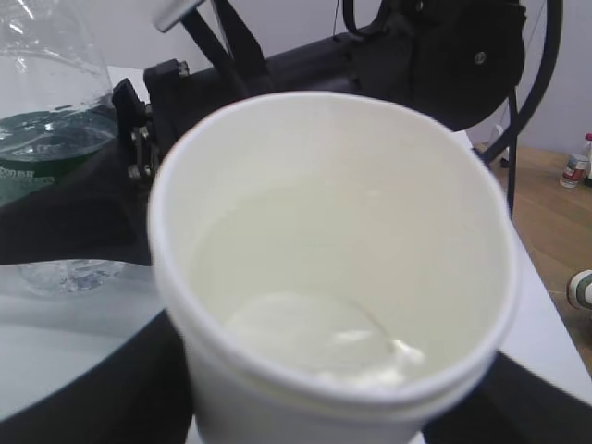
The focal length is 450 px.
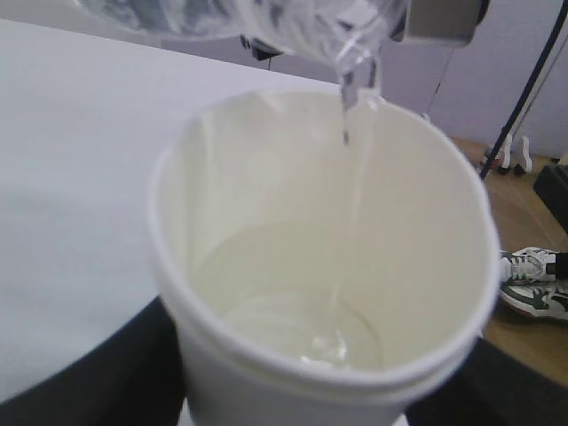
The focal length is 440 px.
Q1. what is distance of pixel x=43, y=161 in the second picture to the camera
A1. About 30 centimeters.

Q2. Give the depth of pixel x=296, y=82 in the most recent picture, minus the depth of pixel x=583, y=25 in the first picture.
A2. -127 centimeters.

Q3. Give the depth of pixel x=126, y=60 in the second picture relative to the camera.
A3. About 46 centimeters.

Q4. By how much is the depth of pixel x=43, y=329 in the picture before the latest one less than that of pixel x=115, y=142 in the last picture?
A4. 12 centimeters.

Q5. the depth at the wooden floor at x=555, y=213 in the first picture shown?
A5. About 170 centimeters.

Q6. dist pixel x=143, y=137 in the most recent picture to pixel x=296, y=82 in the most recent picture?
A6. About 21 centimeters.

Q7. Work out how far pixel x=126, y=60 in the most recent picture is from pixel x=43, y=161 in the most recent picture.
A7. About 20 centimeters.

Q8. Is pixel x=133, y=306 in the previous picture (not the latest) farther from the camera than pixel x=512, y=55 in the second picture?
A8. No.

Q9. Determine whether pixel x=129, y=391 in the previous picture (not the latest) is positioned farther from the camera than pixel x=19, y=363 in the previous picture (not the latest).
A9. No.

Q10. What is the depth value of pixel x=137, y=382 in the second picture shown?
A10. About 7 centimeters.

